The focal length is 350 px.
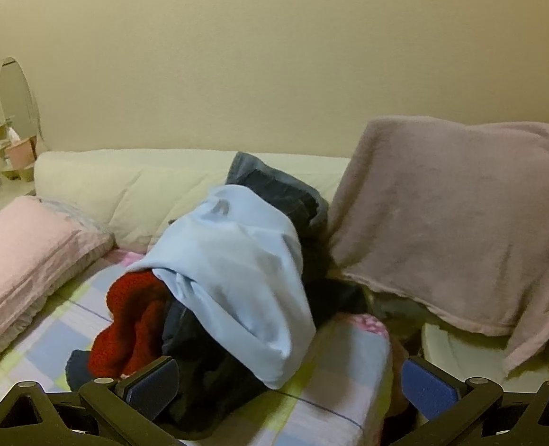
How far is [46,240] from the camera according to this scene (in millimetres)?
839

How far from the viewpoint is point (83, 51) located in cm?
104.3

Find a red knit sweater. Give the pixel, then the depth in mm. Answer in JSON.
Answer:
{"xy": [127, 320], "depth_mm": 484}

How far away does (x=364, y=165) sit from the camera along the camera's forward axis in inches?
24.34

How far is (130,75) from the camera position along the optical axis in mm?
1004

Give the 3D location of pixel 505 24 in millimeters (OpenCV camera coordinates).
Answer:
(449, -418, 507)

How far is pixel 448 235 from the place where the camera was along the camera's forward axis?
1.810 feet

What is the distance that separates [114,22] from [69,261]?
2.534 feet

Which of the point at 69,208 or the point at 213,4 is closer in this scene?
the point at 213,4

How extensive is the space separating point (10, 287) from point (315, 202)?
2.631 feet

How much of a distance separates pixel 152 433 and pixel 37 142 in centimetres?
184.4

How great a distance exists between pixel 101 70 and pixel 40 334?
0.877 metres

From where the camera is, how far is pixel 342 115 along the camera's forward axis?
2.545 ft

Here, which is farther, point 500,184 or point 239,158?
point 239,158

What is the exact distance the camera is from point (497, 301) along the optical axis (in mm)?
510

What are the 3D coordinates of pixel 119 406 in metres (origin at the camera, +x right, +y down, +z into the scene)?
(-0.038, 0.044, 0.071)

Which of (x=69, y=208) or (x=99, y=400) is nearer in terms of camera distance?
(x=99, y=400)

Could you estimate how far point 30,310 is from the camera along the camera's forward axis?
0.768 m

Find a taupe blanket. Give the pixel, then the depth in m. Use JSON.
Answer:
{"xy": [477, 216], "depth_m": 0.510}
